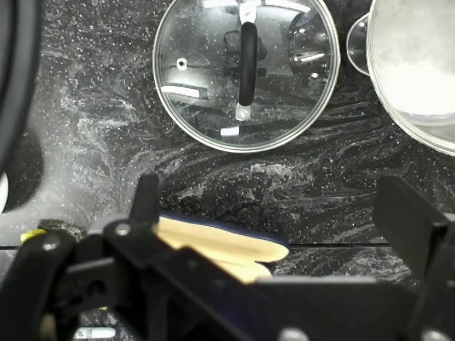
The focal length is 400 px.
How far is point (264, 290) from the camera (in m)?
0.087
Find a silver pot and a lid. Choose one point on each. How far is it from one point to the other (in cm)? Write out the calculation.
Silver pot: pixel (443, 41), depth ≈ 35.6 cm
Lid: pixel (246, 54), depth ≈ 31.2 cm
Gap in the image plane ≈ 18.2 cm
Depth gap = 35.6 - 31.2 = 4.4 cm
Total distance = √(gap in the image plane² + depth gap²) = √(18.2² + 4.4²) = 18.7 cm
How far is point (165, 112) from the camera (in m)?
0.393
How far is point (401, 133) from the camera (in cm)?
37.9
